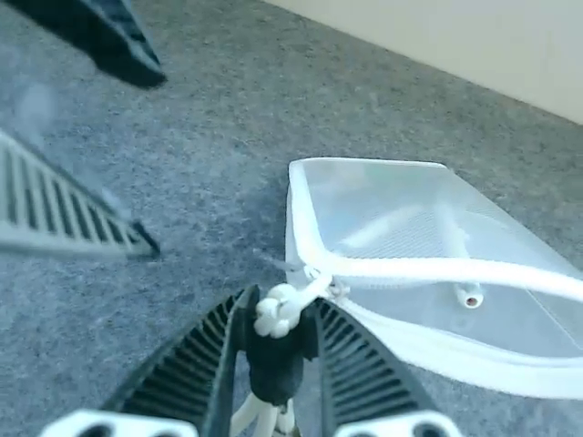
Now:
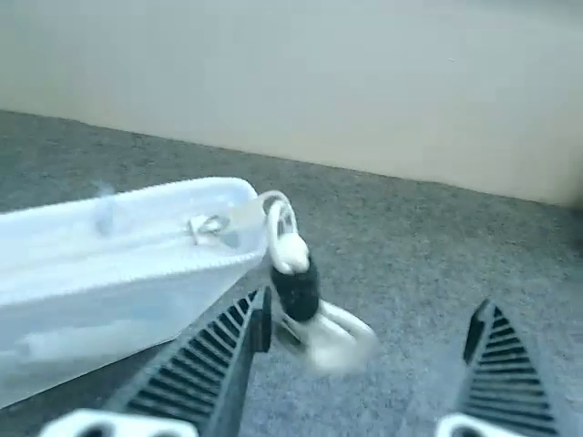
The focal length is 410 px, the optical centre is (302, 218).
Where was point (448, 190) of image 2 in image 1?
out of view
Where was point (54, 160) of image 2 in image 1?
[237, 39]
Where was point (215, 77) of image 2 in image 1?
out of view
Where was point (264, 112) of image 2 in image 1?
[468, 29]
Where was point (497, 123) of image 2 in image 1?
out of view
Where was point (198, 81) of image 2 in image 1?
out of view
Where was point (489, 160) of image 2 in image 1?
out of view
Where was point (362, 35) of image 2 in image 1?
out of view
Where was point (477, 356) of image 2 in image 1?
on the gripper
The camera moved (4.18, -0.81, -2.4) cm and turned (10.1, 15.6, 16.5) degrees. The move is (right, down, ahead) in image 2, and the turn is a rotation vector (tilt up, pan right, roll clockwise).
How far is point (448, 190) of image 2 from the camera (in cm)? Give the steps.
Match in image 1: out of view, so can't triangulate
Estimated depth ≈ 50.9 cm
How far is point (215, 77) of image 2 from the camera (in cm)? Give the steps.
Match in image 1: out of view, so can't triangulate
Estimated depth ≈ 46.4 cm
